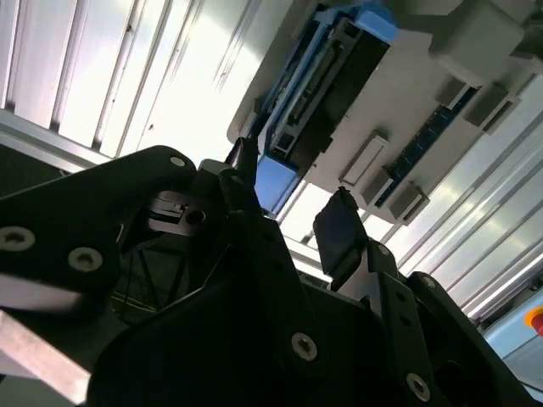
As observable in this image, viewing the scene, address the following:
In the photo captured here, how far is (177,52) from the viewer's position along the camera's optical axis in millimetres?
285

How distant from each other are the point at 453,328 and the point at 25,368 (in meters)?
0.11

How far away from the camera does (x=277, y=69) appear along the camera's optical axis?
0.946ft

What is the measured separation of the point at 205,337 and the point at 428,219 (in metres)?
0.36

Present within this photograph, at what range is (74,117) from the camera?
312mm

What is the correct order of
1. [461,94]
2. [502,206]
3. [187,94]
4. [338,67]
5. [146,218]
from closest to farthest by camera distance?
[146,218] → [338,67] → [461,94] → [187,94] → [502,206]

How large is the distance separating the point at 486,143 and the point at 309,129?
0.26 metres

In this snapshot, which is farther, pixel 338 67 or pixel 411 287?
pixel 338 67

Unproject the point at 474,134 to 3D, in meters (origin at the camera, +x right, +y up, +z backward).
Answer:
(0.195, 0.064, -0.318)

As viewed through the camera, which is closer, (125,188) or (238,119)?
(125,188)

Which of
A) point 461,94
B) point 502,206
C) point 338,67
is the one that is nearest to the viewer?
point 338,67

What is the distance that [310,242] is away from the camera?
38.8 centimetres

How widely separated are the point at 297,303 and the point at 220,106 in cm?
26.5

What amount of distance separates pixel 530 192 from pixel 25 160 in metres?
0.55

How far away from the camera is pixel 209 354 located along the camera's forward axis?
63 mm

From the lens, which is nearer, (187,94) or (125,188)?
(125,188)

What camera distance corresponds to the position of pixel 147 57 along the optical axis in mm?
287

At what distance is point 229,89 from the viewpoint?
0.987ft

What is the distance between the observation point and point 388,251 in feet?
0.40

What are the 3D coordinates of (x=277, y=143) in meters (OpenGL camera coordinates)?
(0.003, 0.028, -0.163)

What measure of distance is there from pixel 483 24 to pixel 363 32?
0.06 m

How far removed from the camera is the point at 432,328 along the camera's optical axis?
0.335 ft

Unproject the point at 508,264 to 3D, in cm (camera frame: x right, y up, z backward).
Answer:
(29.0, -7.6, -40.4)
